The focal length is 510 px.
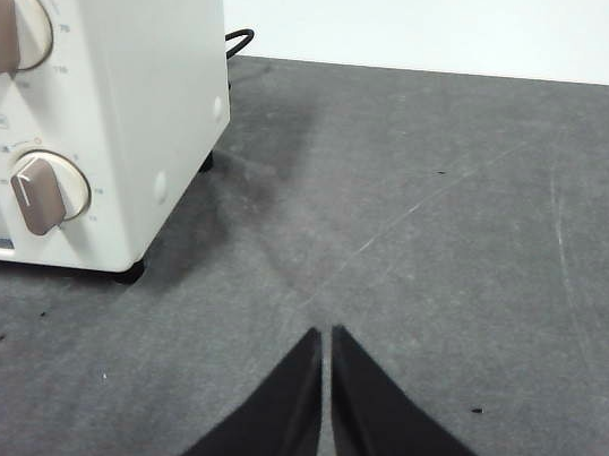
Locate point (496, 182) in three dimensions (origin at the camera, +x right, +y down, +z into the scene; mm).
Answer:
(161, -38, 423)

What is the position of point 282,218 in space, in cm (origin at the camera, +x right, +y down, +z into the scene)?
(-1.6, -0.7, 36.6)

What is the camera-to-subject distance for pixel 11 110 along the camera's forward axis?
225 mm

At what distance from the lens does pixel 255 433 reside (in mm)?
77

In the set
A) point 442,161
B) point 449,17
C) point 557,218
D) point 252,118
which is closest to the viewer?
point 557,218

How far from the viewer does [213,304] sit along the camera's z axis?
0.960ft

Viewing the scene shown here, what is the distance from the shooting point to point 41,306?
11.34 inches

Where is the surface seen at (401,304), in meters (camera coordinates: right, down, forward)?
(0.057, 0.045, 0.297)

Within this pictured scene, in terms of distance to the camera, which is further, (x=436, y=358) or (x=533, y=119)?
(x=533, y=119)

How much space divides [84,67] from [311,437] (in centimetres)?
17.7

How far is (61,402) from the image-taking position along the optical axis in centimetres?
23.8

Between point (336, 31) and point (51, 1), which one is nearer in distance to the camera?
point (51, 1)

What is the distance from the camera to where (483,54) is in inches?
25.16

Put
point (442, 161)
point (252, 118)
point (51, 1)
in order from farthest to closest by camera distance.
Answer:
1. point (252, 118)
2. point (442, 161)
3. point (51, 1)

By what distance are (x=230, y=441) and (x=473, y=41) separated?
65.5 cm

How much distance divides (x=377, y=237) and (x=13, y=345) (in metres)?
0.223

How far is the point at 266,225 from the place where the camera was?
0.358 m

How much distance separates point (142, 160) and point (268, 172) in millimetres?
169

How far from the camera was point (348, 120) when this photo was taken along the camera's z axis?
518 millimetres

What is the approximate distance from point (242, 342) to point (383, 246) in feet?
0.403

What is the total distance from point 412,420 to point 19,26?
207mm

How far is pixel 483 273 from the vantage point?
12.74 inches
